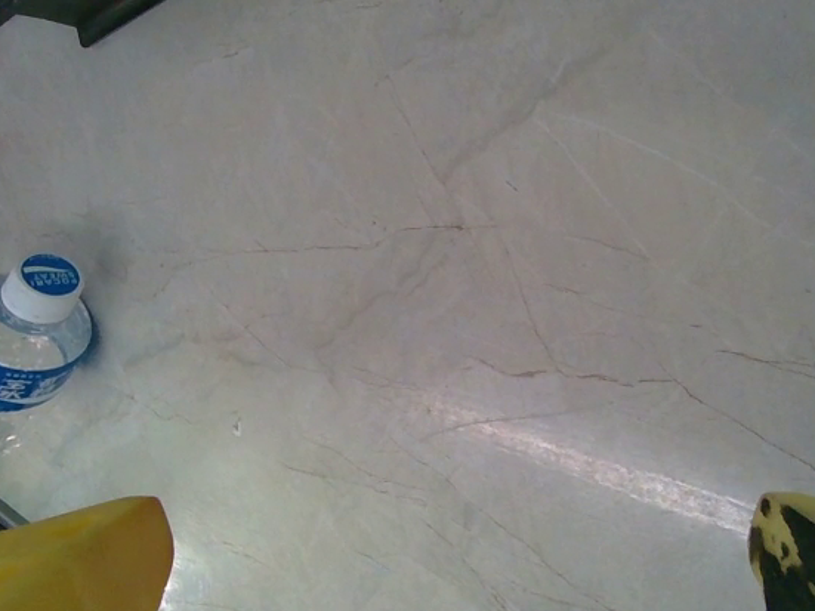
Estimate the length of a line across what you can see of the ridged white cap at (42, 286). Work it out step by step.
Real size ~ 3.3 cm
Edges: (42, 255), (42, 323)
Size in pixels = 323 - 255 = 68 px
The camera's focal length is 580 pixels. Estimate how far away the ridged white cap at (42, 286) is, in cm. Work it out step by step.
Depth = focal length * real size / size in pixels = 580 * 3.3 / 68 = 28.1 cm
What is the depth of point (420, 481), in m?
0.225
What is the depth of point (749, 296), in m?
0.154
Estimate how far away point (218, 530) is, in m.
0.305
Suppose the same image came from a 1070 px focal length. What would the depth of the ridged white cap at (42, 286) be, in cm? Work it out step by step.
Depth = focal length * real size / size in pixels = 1070 * 3.3 / 68 = 51.9 cm
